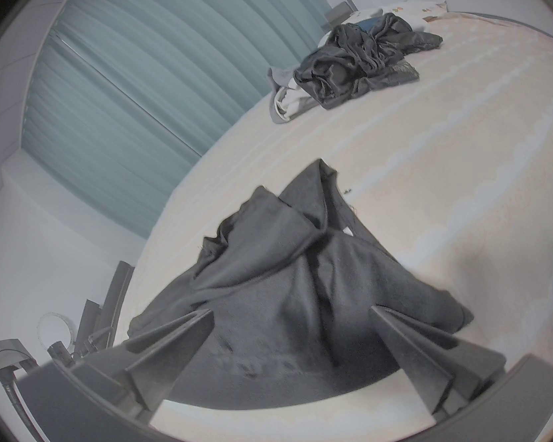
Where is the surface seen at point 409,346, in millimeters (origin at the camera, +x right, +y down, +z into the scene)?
(52, 50, 46)

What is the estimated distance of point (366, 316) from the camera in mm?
84

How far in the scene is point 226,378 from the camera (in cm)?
11.5

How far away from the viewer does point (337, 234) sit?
0.124 meters

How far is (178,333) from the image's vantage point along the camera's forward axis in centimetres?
6.2

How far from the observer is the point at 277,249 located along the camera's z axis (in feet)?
0.449

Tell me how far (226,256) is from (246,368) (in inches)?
4.91

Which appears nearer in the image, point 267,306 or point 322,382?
point 322,382

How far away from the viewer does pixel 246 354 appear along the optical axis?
116mm

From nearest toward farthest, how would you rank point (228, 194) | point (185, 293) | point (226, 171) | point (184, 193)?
1. point (185, 293)
2. point (228, 194)
3. point (226, 171)
4. point (184, 193)

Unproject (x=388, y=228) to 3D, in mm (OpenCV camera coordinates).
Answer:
(79, 5, 107)

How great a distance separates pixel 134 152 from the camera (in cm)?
133.5

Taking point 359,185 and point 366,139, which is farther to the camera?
point 366,139

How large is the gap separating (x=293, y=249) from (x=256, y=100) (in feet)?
4.952

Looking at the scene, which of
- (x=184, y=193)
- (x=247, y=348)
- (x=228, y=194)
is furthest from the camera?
(x=184, y=193)

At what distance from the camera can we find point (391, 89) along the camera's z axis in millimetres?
183

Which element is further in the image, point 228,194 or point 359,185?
point 228,194

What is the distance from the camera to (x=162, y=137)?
130.9 centimetres

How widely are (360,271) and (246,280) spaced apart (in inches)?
4.01

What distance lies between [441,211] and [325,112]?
26.0cm

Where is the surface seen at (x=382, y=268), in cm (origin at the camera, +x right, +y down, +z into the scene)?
(6.5, 2.9, 9.2)

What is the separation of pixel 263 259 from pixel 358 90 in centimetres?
28.9

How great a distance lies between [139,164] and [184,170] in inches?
19.12
